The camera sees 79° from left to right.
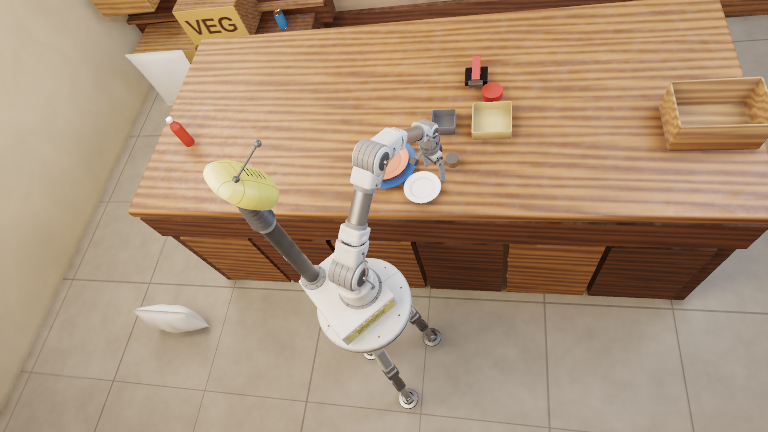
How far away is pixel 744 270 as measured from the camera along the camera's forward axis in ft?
7.648

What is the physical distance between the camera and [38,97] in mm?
2984

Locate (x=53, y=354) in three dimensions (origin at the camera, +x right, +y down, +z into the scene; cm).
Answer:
(-203.4, 85.3, 289.6)

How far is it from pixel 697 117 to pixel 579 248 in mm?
658

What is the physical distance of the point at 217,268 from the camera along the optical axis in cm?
273.3

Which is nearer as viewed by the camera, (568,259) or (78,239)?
(568,259)

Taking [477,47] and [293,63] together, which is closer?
[477,47]

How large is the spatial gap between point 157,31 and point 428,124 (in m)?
3.088

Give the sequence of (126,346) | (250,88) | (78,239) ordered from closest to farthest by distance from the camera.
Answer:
(250,88), (126,346), (78,239)

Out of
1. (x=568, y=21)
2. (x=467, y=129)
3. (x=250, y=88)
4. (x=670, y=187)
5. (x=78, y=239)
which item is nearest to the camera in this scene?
(x=670, y=187)

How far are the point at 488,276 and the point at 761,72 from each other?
7.240ft

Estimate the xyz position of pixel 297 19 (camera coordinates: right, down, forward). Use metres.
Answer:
(-0.637, -1.447, 3.465)

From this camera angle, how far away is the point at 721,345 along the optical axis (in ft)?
7.195

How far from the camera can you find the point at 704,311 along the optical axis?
7.473ft

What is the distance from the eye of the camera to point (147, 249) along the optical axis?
3.143 meters

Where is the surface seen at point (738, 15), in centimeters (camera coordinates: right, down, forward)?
(232.3, -131.4, 308.3)

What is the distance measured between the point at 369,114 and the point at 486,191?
2.203ft

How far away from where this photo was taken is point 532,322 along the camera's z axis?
7.922 ft

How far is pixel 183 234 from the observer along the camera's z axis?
2287 millimetres

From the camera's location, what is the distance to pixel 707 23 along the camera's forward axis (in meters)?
2.010

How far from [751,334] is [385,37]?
2.246m

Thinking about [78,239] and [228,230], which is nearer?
[228,230]

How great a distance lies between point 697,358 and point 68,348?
347.5cm
